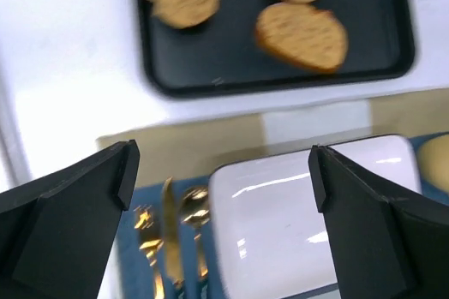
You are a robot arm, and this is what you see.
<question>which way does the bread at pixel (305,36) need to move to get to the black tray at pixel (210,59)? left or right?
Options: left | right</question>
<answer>left</answer>
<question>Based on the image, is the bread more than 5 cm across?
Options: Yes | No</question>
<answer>Yes</answer>
